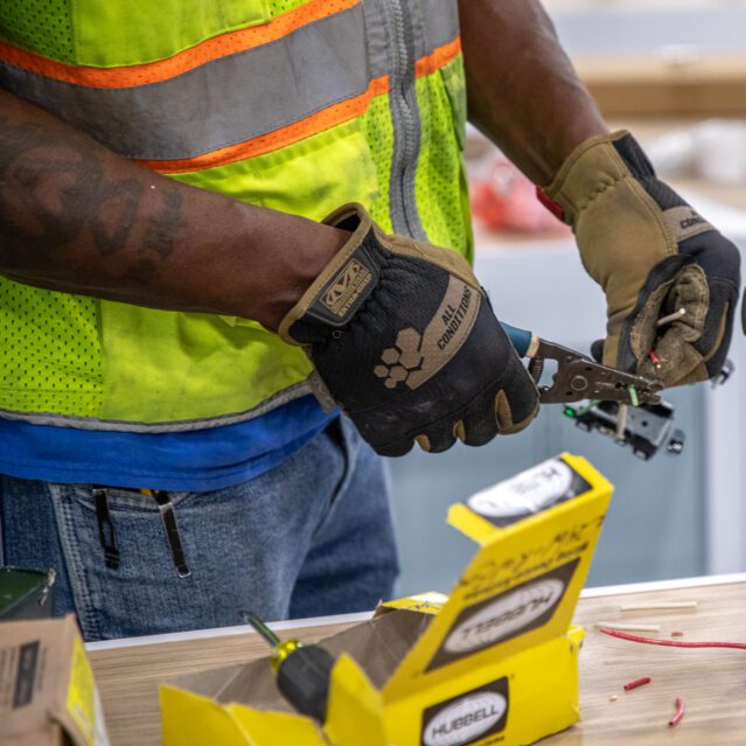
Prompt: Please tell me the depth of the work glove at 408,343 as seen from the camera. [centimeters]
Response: Its depth is about 115.9cm.

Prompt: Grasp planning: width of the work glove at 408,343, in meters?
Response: I'd estimate 0.100m.

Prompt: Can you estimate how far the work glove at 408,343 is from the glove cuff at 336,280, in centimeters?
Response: About 5.2cm.

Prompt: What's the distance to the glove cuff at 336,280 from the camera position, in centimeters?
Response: Estimated at 114.7cm.

